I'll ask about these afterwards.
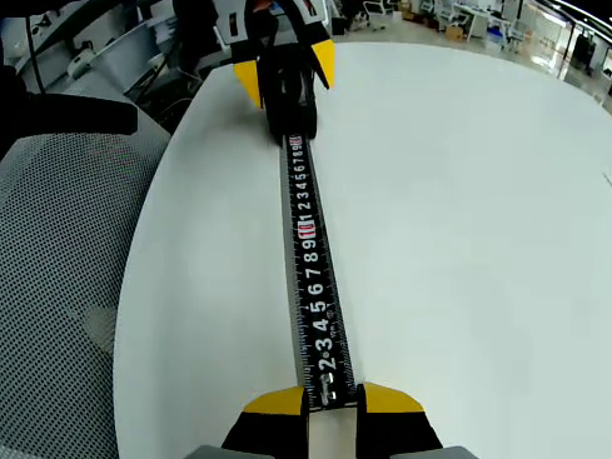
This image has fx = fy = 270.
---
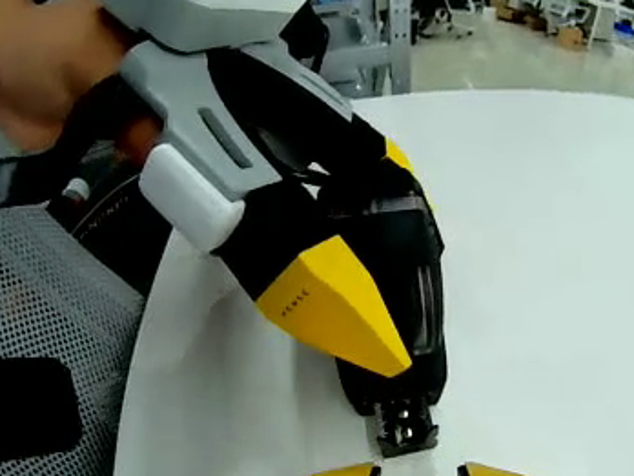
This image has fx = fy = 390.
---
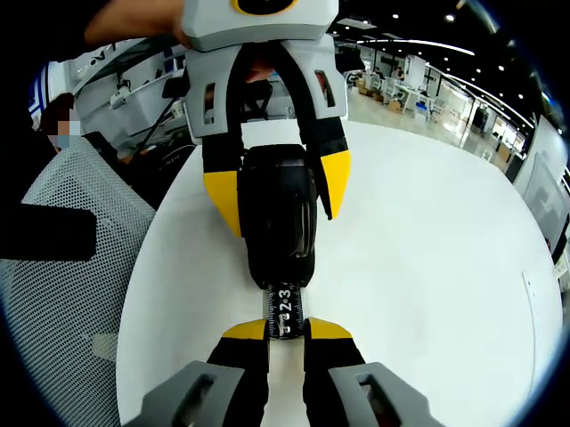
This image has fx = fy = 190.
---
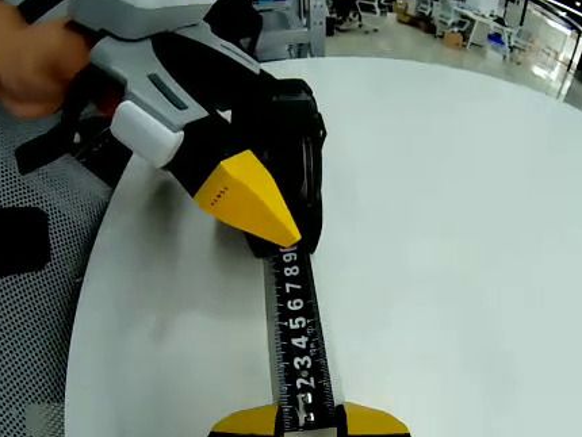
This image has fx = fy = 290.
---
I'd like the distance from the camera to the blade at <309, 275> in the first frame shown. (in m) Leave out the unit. 0.142
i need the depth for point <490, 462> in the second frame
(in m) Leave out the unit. 0.126
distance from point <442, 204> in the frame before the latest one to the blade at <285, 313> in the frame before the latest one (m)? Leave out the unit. 0.262
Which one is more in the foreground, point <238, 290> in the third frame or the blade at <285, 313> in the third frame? blade at <285, 313> in the third frame
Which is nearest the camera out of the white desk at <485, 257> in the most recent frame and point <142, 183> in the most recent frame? white desk at <485, 257> in the most recent frame
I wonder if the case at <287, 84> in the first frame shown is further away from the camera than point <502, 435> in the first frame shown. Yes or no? yes
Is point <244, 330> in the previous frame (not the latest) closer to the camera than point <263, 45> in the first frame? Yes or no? yes
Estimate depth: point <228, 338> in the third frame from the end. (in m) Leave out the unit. 0.201
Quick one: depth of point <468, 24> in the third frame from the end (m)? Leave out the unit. 3.403
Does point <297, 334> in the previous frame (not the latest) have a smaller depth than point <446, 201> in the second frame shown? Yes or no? yes
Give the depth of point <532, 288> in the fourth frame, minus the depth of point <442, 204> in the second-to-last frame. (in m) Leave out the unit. -0.066
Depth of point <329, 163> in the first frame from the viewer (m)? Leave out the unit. 0.207
